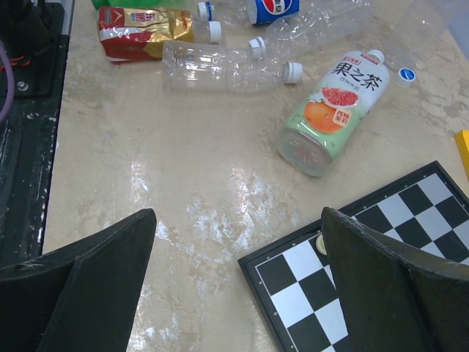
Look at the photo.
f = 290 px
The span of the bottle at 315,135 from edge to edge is three inches.
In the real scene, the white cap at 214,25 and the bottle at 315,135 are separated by ten inches, point to point.
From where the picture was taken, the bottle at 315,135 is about thirteen inches away.
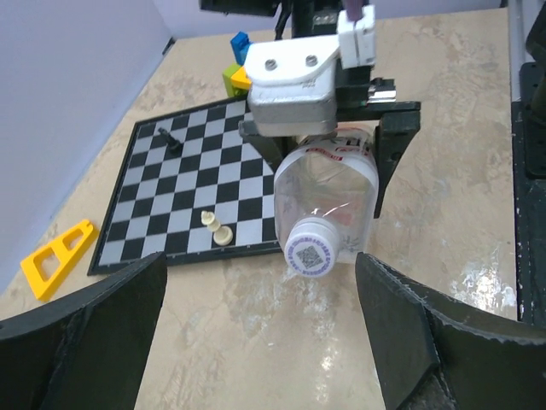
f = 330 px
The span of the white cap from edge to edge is one inch.
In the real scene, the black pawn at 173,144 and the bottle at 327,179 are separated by sixteen inches, point to point.
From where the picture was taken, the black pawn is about twenty-two inches away.
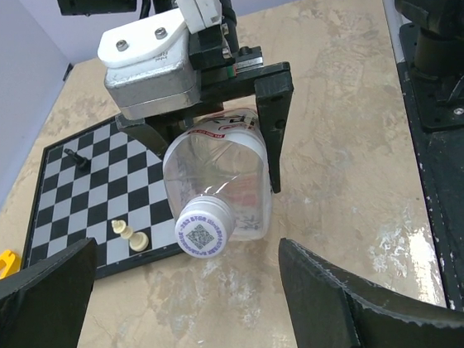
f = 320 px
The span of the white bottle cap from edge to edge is one inch.
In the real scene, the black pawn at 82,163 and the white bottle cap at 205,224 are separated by eighteen inches, point to point.
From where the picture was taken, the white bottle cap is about seven inches away.
